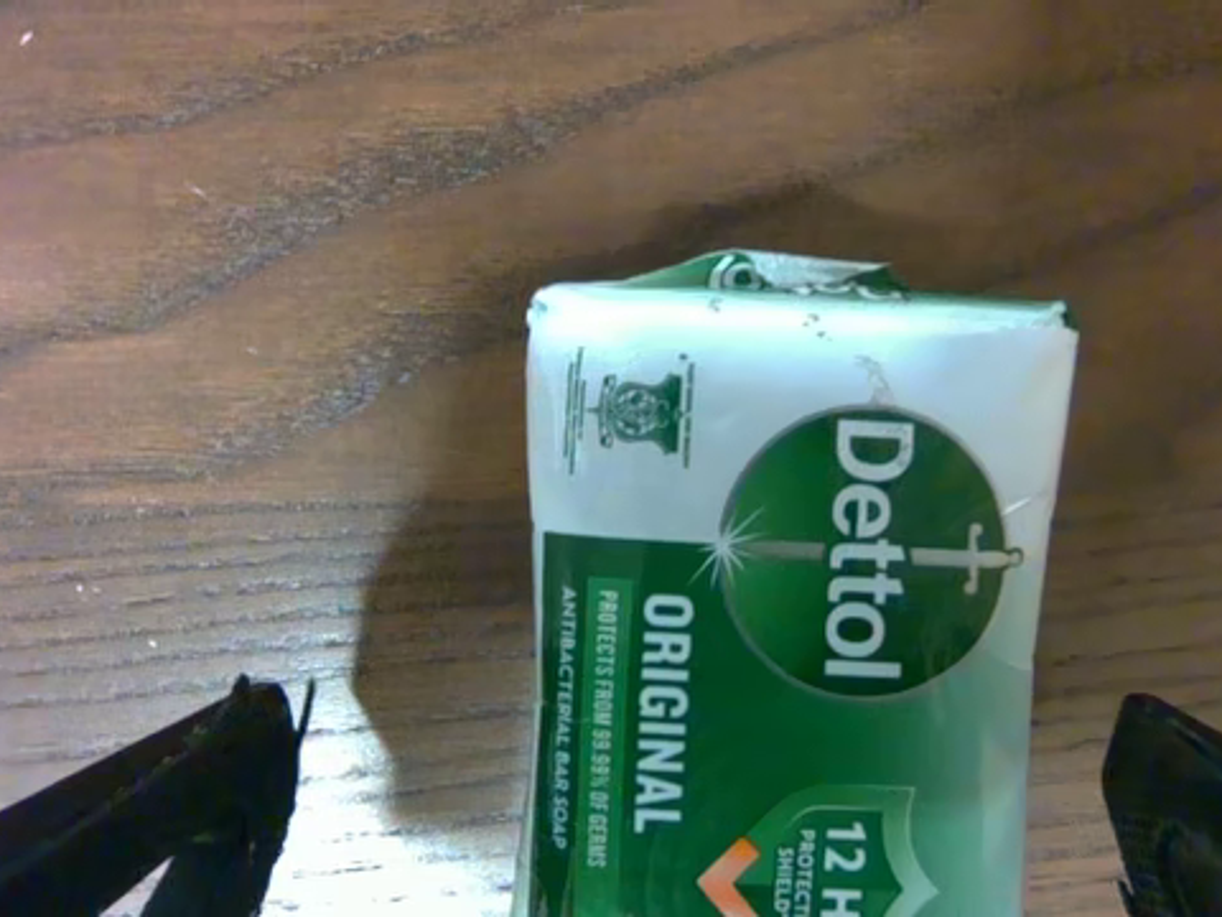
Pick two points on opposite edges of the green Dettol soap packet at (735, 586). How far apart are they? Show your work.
Physical span: about 4.9 cm
Endpoints: (535, 579), (1039, 598)
Apparent span = sqrt((1039 - 535)^2 + (598 - 579)^2) = 504 px
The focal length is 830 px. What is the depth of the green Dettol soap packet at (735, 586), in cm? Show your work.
Depth = focal length * physical span / apparent span = 830 * 4.9 / 504 = 8.1 cm
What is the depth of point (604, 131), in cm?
10.5
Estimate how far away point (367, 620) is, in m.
0.11
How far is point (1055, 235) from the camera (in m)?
0.10
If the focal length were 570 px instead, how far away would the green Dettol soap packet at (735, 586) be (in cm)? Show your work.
Depth = focal length * physical span / apparent span = 570 * 4.9 / 504 = 5.5 cm
